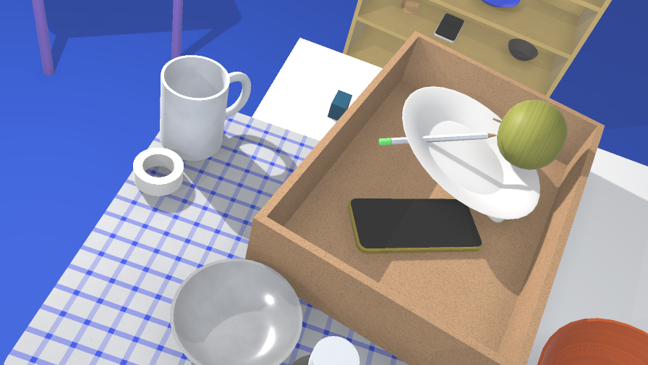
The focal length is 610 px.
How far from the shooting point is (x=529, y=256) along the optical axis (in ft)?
2.229

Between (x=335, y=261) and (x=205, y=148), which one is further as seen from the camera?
(x=205, y=148)

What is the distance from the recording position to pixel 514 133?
0.677m

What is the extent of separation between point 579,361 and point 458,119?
0.986 feet

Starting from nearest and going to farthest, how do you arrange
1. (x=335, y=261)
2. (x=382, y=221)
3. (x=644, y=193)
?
(x=335, y=261) < (x=382, y=221) < (x=644, y=193)

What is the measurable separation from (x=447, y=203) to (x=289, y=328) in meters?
0.249

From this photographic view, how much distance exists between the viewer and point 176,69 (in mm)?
645

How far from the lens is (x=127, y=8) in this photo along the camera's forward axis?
2119 mm

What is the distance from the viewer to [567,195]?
2.246 feet

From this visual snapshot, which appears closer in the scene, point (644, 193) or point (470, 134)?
point (470, 134)

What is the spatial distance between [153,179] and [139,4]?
1714 mm

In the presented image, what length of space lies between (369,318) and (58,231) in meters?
1.175

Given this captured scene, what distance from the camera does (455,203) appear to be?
2.281 feet

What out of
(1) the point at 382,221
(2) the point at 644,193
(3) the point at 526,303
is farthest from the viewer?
(2) the point at 644,193

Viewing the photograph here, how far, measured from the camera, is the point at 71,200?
1568 mm

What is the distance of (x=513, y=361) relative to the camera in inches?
20.36

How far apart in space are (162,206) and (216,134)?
9.7 centimetres

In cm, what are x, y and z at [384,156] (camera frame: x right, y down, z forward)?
(7.2, -3.1, 73.2)

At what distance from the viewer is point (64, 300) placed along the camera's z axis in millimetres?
536

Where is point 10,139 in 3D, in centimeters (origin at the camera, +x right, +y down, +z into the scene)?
(-84.3, -11.6, 165.2)

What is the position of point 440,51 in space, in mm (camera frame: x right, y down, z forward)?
(148, -166, 781)

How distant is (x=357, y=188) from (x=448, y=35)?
1.533 metres

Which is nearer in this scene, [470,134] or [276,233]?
[276,233]
